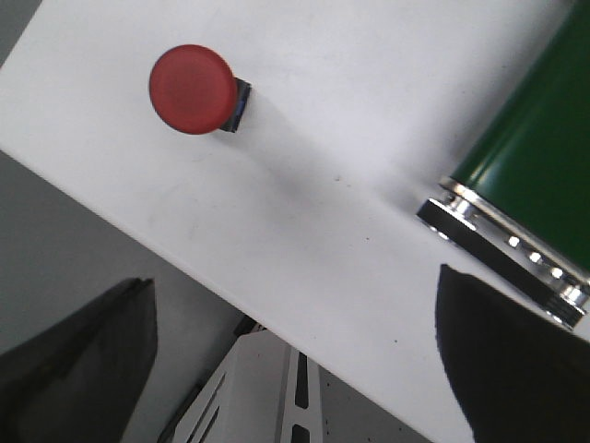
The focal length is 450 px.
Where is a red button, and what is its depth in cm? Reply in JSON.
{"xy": [194, 89], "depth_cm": 19.7}
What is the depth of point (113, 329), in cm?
8.9
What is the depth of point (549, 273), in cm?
23.0
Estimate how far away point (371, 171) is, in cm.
28.1
